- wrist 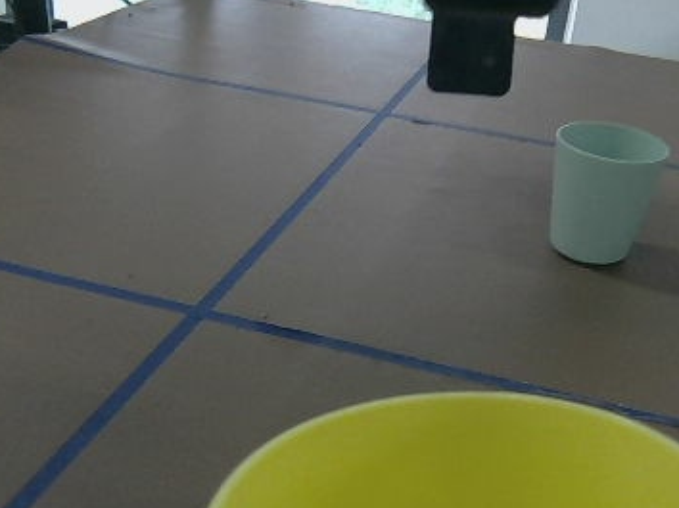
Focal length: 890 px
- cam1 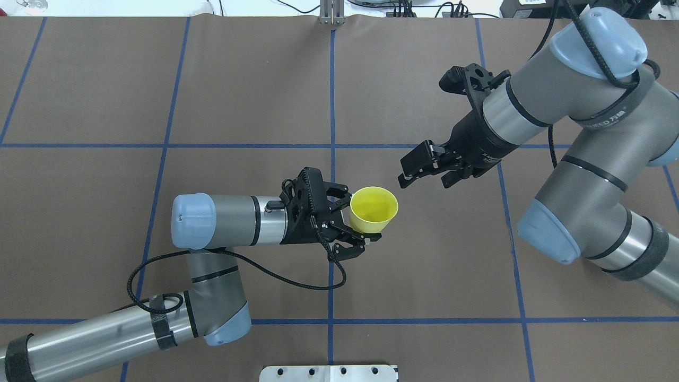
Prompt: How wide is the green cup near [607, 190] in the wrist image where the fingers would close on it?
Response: 0.067 m.

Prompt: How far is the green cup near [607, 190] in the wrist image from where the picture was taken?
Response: 0.606 m.

